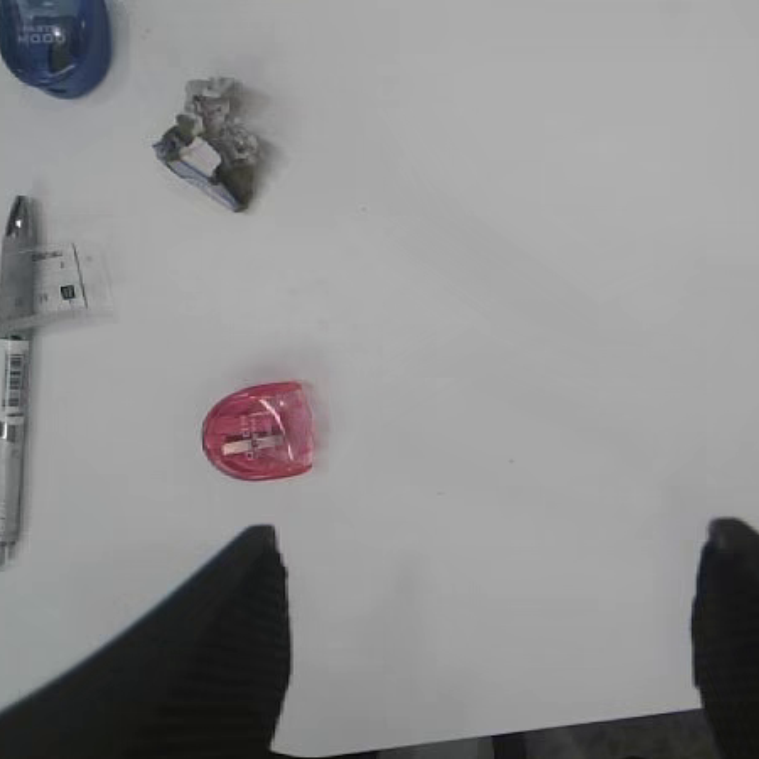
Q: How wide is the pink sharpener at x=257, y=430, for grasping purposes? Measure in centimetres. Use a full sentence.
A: Measured across, the pink sharpener at x=257, y=430 comes to 4.1 centimetres.
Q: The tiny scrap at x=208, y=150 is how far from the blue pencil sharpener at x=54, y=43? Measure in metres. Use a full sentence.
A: The segment joining the blue pencil sharpener at x=54, y=43 and the tiny scrap at x=208, y=150 has a length of 0.070 metres.
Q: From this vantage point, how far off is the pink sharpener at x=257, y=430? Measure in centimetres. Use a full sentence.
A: The estimated depth of the pink sharpener at x=257, y=430 from the camera is 32.1 centimetres.
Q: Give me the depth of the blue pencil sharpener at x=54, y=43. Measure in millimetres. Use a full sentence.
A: The range from the camera to the blue pencil sharpener at x=54, y=43 is 307 millimetres.
